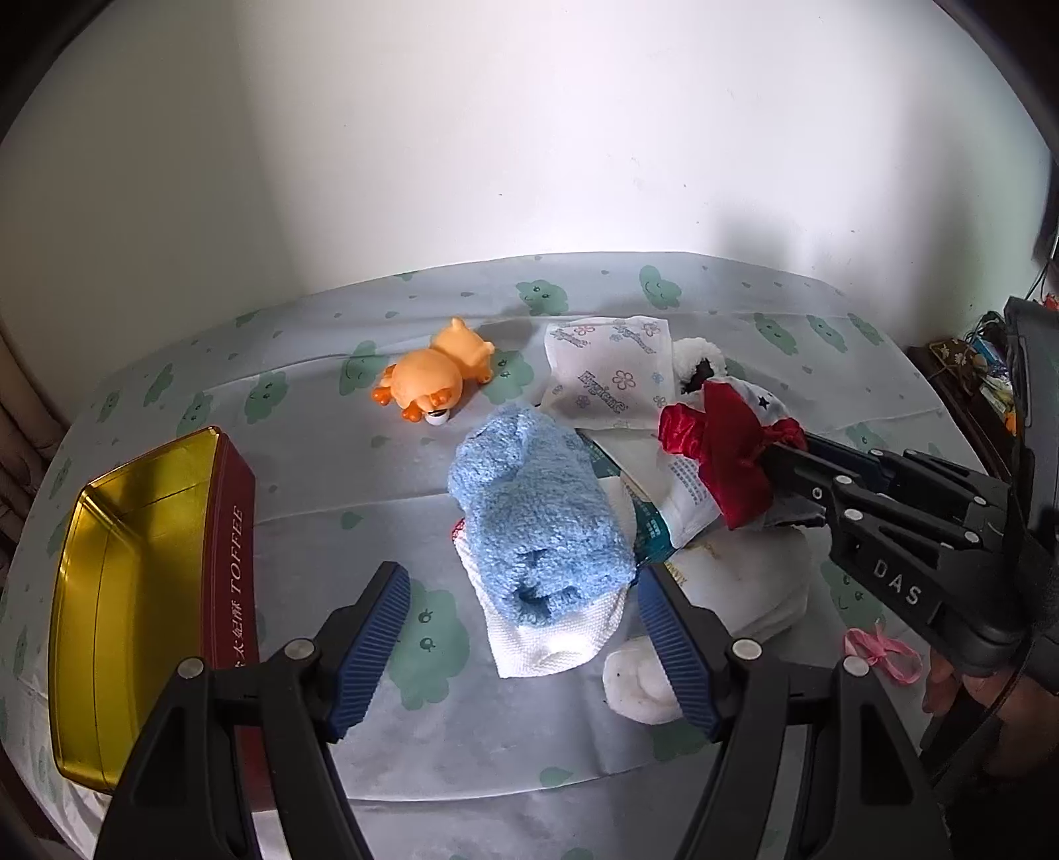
Seen from the camera, the offset of the red satin at pixel (726,440) from the orange toy at pixel (424,384) is 6.0 inches to the right, 1.5 inches down and 3.2 inches back.
the fluffy blue towel at pixel (549,548) is the destination; in depth from the camera, the orange toy goes closer
Considering only the image's vertical axis, the way the fluffy blue towel at pixel (549,548) lies from the orange toy is down.
